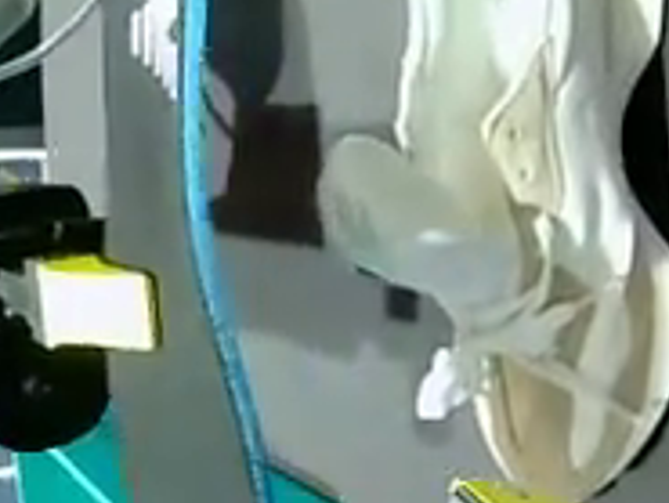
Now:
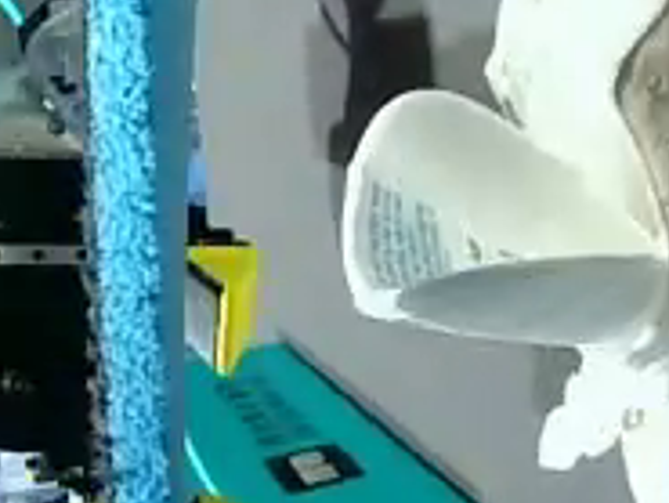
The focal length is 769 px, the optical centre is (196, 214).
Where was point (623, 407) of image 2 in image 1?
[485, 353]
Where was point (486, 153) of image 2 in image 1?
[398, 177]
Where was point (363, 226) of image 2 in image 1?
[331, 215]
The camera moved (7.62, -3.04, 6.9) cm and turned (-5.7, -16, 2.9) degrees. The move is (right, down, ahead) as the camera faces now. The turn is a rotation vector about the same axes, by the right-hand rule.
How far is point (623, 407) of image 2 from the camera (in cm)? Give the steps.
Same point in image 1: (485, 353)
Lens distortion: too large to triangulate
Estimated depth ≈ 18.7 cm
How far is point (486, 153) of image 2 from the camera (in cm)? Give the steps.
Same point in image 1: (398, 177)
Lens distortion: too large to triangulate
Estimated depth ≈ 17.4 cm
